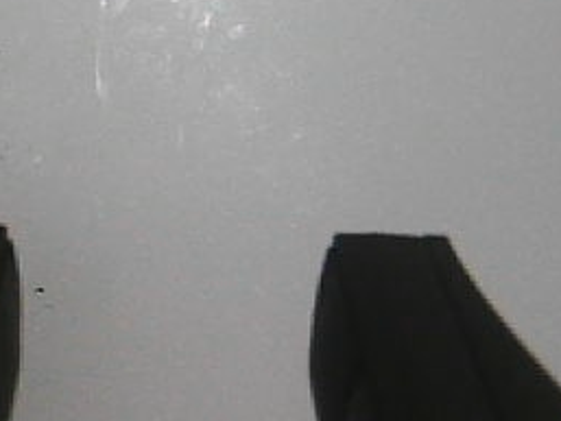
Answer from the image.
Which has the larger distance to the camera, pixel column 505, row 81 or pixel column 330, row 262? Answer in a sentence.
For pixel column 505, row 81 versus pixel column 330, row 262, the deeper object is pixel column 505, row 81.

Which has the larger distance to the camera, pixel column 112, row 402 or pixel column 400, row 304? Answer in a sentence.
For pixel column 112, row 402 versus pixel column 400, row 304, the deeper object is pixel column 112, row 402.

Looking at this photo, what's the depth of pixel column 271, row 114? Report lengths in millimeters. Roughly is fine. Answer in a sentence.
From where the picture was taken, pixel column 271, row 114 is about 376 mm away.

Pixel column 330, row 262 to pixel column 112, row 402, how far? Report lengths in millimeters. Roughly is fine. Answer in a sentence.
Taking depth into account, pixel column 330, row 262 and pixel column 112, row 402 are 253 mm apart.

